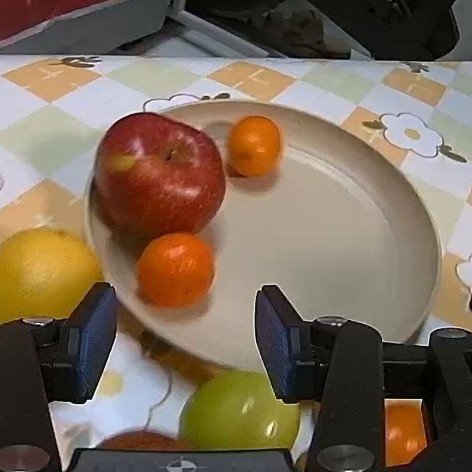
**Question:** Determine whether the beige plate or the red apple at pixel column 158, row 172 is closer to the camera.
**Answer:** The red apple.

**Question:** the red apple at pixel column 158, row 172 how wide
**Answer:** 2.5 inches.

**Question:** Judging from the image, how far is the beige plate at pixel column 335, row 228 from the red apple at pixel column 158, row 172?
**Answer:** 4.8 inches.

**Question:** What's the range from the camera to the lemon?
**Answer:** 8.3 inches.

